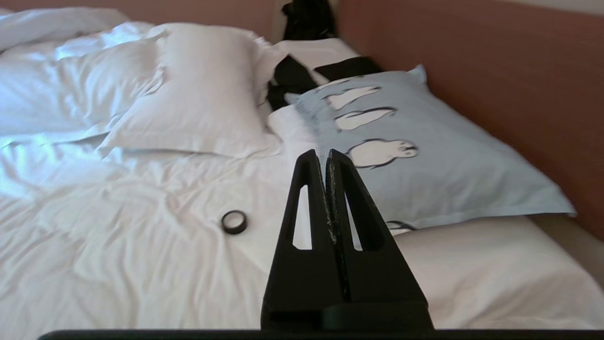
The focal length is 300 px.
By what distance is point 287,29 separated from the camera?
198.5cm

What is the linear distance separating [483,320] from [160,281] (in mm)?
525

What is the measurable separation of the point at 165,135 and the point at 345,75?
73.3 centimetres

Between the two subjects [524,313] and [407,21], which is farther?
[407,21]

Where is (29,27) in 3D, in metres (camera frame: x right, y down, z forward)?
(-1.125, -0.592, 1.251)

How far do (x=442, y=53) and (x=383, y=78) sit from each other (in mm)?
215

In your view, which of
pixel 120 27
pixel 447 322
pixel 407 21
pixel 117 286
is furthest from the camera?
pixel 120 27

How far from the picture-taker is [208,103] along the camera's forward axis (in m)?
0.885

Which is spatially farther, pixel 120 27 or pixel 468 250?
pixel 120 27

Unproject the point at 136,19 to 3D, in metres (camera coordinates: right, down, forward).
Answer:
(-1.191, -1.083, 2.161)

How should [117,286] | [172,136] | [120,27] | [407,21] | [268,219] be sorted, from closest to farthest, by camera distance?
[117,286]
[268,219]
[172,136]
[407,21]
[120,27]

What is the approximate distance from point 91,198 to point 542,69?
3.187 ft

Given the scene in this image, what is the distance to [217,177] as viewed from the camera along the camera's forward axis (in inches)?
31.55

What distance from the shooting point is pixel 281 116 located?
97.5cm

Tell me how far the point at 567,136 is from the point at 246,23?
2296 mm

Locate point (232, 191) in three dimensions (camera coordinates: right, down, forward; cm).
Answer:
(-17.3, 5.2, 75.4)

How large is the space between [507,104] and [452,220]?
1.006 ft

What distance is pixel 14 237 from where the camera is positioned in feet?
2.016

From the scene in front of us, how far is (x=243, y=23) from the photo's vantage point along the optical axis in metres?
2.316

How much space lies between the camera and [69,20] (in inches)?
54.61

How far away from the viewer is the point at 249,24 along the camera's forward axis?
2.341 m

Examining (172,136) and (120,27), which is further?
(120,27)

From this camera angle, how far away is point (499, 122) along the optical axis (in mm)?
632
